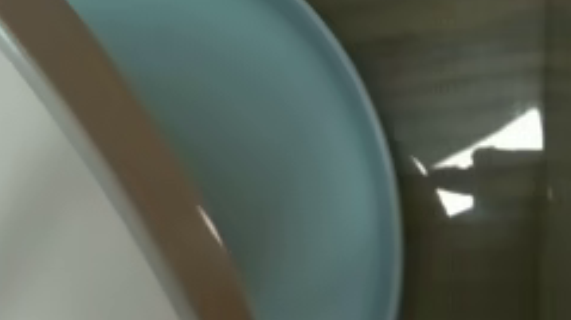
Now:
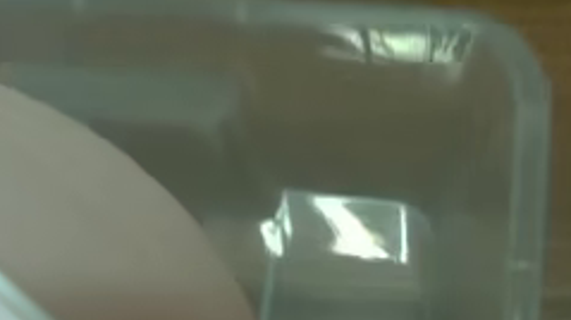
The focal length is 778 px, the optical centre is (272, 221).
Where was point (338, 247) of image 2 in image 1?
out of view
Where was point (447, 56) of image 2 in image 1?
out of view
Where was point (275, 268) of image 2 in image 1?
out of view
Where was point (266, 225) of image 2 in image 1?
out of view
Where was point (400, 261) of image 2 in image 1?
out of view
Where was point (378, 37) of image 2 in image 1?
out of view
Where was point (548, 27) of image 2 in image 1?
out of view
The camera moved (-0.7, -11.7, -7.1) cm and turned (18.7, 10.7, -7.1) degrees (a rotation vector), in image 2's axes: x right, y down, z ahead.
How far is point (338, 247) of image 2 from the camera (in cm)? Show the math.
In image 1: out of view, so can't triangulate
Depth ≈ 33.9 cm
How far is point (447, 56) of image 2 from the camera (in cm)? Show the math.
In image 1: out of view, so can't triangulate
Depth ≈ 22.6 cm
